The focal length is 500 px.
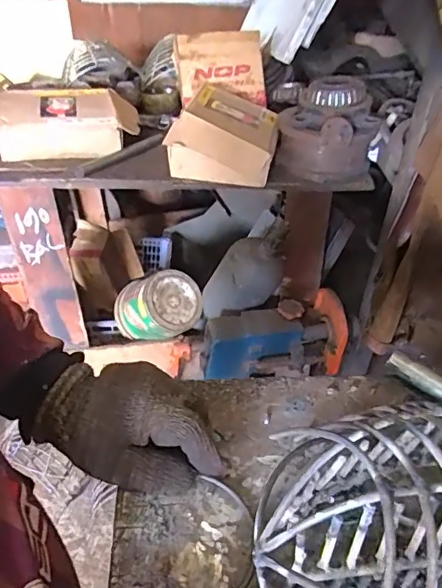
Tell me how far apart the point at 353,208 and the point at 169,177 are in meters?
0.612

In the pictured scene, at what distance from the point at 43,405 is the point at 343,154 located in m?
0.939

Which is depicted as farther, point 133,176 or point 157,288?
point 157,288

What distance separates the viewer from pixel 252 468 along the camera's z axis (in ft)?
1.364

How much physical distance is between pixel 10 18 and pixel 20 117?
91.8 centimetres

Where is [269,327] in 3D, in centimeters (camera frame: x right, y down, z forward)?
(12.4, 8.6, 124.4)

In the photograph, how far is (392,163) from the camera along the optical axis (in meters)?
1.108

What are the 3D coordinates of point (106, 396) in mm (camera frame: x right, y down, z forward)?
(-87, 80, 384)

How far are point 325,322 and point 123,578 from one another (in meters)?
1.025

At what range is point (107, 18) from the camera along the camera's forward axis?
1.821m

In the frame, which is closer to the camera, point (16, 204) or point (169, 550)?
point (169, 550)

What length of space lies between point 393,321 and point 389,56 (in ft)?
3.264

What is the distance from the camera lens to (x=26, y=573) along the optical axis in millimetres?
263

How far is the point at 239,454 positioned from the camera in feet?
1.389

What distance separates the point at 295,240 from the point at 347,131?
0.372m

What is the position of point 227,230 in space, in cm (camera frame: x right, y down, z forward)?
(2.8, -22.7, 183.3)

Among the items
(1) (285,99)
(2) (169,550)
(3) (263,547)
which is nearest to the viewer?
(3) (263,547)

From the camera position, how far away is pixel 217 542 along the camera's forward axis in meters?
0.368

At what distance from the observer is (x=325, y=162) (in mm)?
1112

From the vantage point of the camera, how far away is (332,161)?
1128mm

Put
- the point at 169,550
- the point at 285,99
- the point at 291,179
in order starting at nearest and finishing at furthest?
the point at 169,550 < the point at 291,179 < the point at 285,99

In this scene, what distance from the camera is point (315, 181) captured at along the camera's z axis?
3.670ft

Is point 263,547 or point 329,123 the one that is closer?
point 263,547
